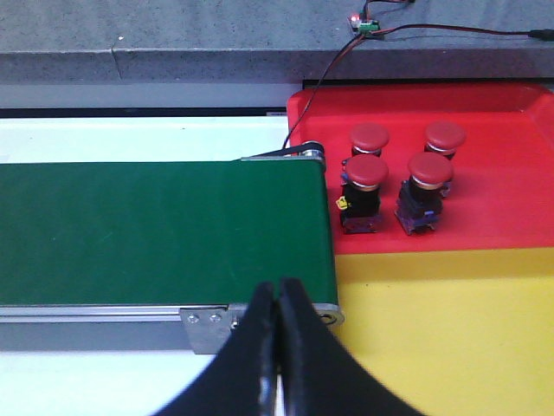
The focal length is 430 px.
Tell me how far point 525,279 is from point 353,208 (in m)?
0.161

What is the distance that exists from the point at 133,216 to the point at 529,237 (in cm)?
34.0

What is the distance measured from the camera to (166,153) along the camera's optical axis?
20.12 inches

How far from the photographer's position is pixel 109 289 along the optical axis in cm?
30.7

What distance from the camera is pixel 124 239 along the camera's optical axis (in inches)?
13.34

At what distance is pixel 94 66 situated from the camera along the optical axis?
0.499m

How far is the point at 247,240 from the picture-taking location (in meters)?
0.336

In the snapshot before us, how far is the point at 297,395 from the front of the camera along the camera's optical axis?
66 mm

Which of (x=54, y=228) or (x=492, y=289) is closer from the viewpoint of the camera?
(x=54, y=228)

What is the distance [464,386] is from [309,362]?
0.992 feet

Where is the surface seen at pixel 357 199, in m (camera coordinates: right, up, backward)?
(0.076, -0.001, -0.391)

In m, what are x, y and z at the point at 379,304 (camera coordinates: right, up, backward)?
(0.090, -0.091, -0.368)

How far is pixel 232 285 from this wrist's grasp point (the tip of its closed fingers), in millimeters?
197

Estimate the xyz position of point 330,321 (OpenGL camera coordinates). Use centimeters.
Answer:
(3.9, -8.6, -30.1)

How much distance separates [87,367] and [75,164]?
0.179 metres

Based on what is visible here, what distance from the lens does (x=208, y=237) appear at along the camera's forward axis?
0.338 meters

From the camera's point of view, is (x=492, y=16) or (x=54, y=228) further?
(x=492, y=16)

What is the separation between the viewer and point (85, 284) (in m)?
0.310

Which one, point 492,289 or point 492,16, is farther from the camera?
point 492,16

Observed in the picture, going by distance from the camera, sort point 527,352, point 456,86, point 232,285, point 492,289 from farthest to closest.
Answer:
point 456,86 > point 492,289 > point 527,352 > point 232,285

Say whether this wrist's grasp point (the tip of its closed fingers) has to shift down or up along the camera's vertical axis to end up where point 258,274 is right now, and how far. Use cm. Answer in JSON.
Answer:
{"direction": "down", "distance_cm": 2.4}

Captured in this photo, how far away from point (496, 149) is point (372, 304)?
26.5 centimetres

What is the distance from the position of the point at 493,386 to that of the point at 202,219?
25.5 cm

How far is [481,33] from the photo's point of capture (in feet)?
1.638

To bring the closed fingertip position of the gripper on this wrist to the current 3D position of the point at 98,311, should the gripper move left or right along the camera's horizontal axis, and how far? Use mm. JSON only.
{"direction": "left", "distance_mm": 126}

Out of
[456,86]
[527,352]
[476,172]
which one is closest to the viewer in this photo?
[527,352]

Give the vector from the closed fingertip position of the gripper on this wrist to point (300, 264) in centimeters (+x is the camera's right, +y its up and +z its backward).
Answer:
(1.7, -1.8, -20.2)
